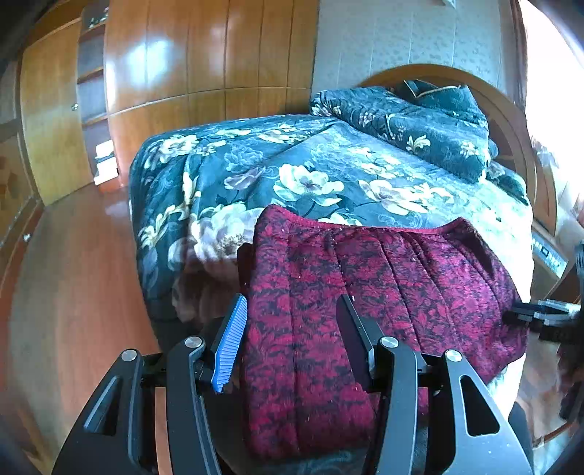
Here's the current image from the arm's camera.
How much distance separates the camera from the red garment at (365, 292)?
0.209 metres
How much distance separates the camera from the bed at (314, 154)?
0.695 metres
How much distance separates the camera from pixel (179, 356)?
0.066 metres
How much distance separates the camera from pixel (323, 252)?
0.248 metres
